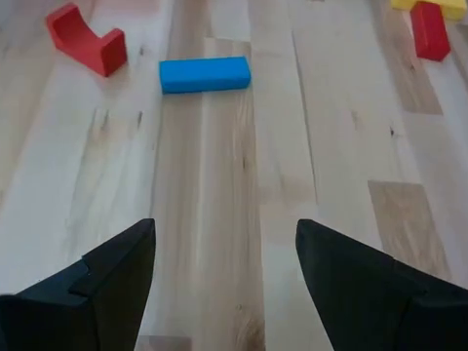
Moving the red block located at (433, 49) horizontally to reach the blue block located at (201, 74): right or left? Left.
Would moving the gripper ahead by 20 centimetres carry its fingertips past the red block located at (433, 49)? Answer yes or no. No.
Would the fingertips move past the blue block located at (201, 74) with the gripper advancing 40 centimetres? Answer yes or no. Yes.
